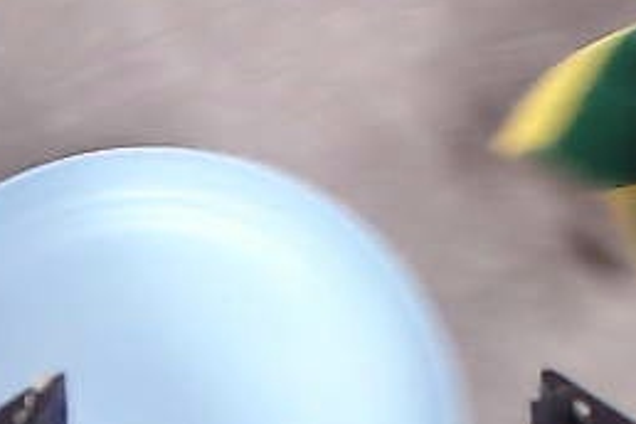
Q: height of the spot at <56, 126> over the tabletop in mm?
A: 0
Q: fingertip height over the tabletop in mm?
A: 255
